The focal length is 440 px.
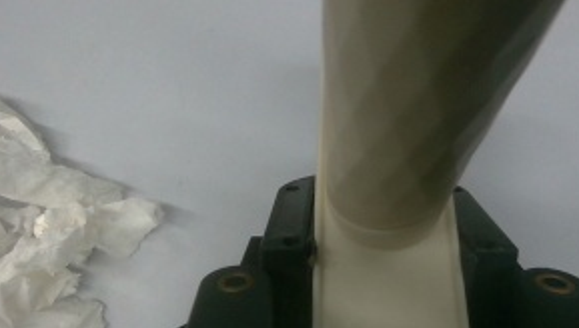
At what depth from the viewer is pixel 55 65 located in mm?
240

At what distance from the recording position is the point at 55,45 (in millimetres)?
248

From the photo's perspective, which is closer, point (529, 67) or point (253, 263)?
point (253, 263)

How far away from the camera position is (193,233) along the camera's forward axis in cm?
18.0

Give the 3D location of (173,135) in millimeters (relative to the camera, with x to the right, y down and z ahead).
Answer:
(-53, -13, 208)

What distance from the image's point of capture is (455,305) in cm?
7.3

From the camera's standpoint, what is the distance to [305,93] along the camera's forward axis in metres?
0.212

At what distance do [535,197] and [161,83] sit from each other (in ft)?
0.595

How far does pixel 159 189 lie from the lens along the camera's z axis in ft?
0.634

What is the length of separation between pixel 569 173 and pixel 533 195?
0.066ft

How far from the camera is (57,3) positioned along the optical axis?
266 millimetres

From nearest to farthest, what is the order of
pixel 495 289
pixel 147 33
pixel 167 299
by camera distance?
pixel 495 289 → pixel 167 299 → pixel 147 33

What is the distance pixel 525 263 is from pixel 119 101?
19.7 centimetres

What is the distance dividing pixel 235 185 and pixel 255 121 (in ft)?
0.113

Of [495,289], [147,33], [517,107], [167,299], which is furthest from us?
[147,33]

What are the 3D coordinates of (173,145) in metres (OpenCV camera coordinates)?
(-0.052, -0.008, 0.205)

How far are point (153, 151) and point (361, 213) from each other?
14.7 cm

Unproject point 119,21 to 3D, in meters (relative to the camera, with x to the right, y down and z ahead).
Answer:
(-0.093, -0.078, 0.253)

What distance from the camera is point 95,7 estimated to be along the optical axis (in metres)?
0.261

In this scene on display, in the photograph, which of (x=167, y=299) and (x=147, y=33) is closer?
(x=167, y=299)

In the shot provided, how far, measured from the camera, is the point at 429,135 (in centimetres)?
5.5

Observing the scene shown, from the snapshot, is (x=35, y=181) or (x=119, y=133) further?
(x=119, y=133)

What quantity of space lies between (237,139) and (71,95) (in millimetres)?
91
